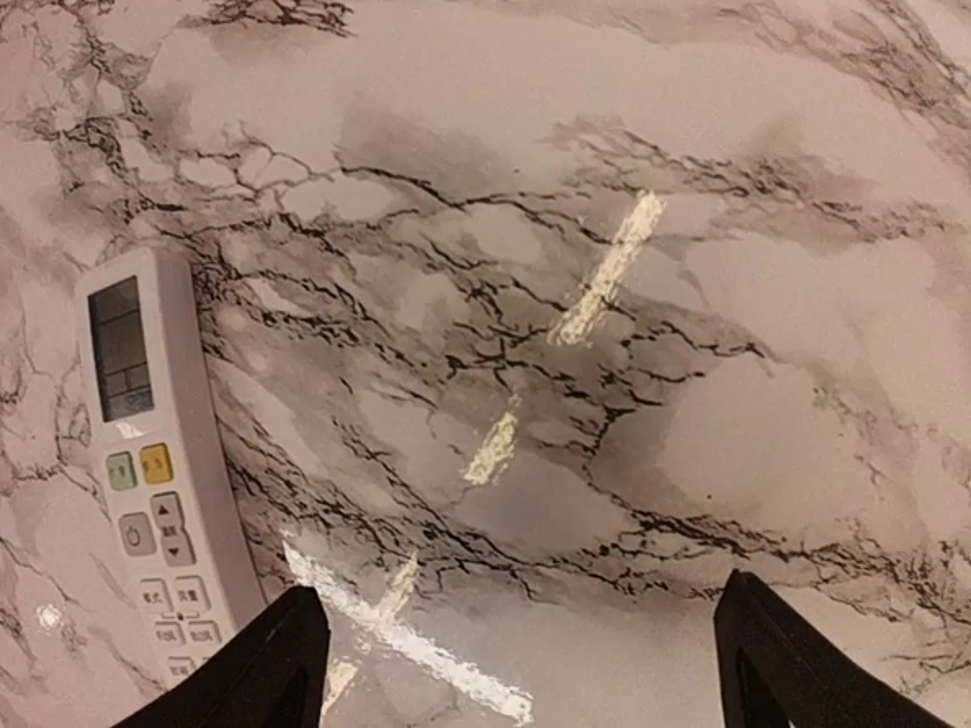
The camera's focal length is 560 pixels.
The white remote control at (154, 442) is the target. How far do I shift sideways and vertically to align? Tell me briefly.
That's 9.6 centimetres left and 0.5 centimetres up.

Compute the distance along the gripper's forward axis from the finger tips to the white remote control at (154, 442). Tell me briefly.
About 4.0 centimetres.

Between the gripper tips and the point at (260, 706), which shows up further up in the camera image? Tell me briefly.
The gripper tips are further up in the camera image.

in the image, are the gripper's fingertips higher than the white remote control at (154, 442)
No.

